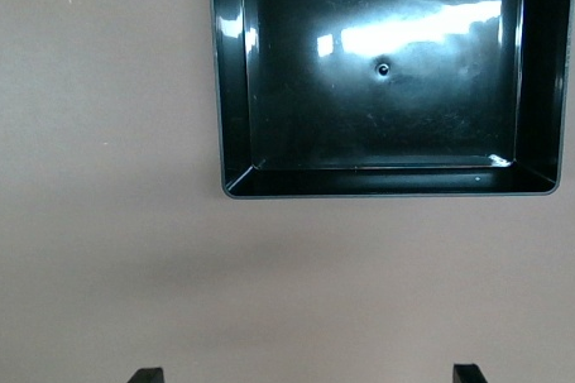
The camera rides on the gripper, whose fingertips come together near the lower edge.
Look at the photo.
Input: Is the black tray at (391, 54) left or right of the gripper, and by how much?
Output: 6.8 centimetres right to line up with the black tray.
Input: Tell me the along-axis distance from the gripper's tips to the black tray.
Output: Around 39.0 centimetres forward.
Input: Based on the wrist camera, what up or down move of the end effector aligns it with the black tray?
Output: 17.0 centimetres up relative to the gripper axis.
